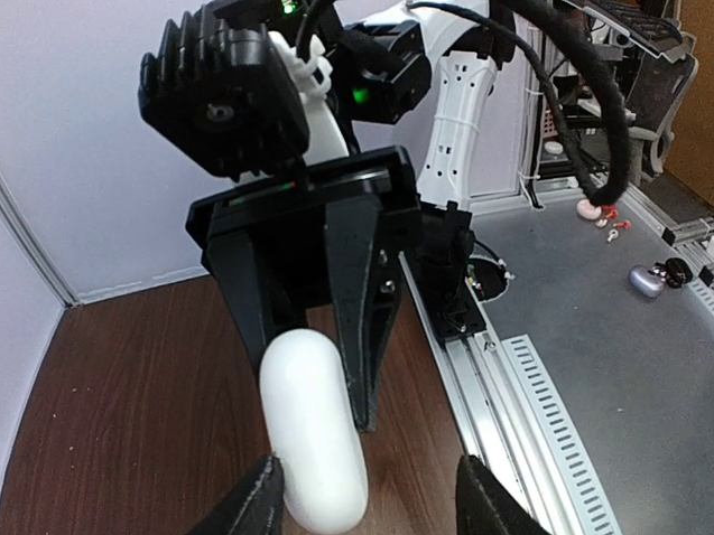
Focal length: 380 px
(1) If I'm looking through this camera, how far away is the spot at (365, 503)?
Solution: 4.0 in
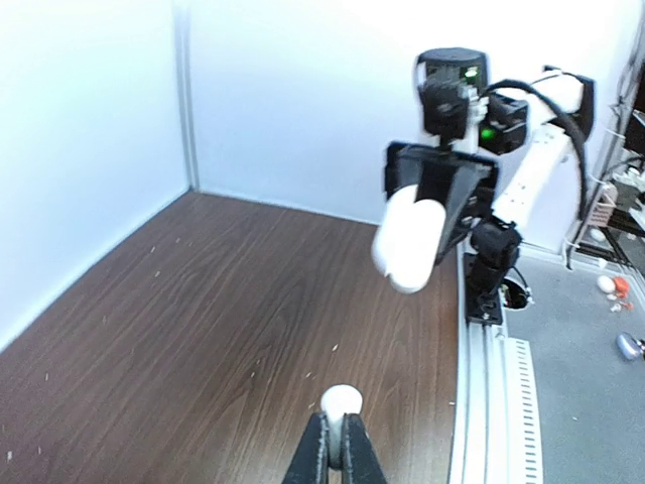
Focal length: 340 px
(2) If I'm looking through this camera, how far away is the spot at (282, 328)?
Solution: 19.8 in
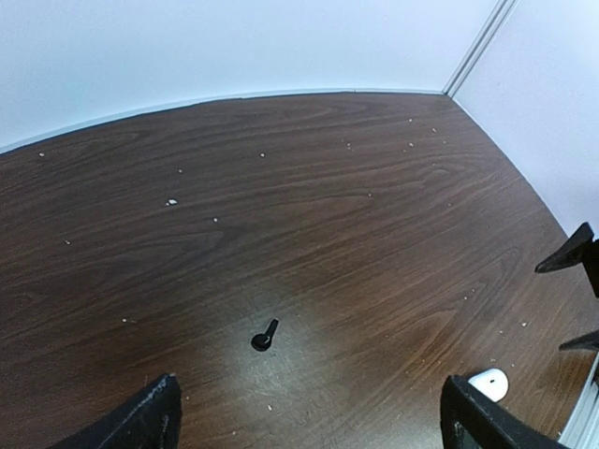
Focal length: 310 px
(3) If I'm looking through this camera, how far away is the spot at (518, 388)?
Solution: 12.5 in
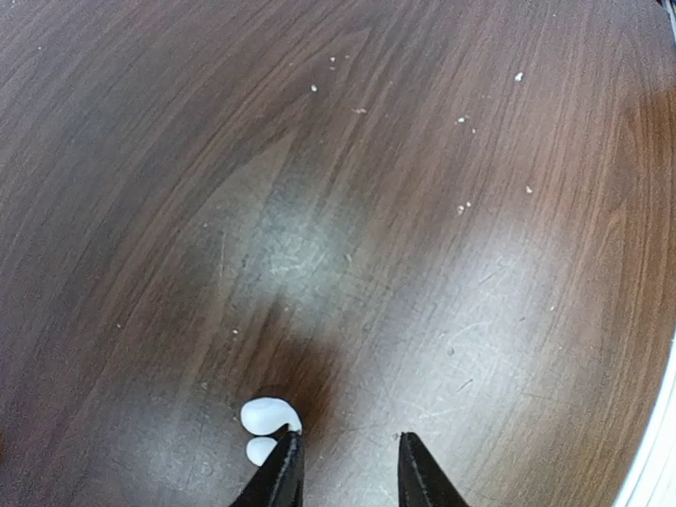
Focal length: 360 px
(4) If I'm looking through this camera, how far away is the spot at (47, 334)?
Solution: 4.8 in
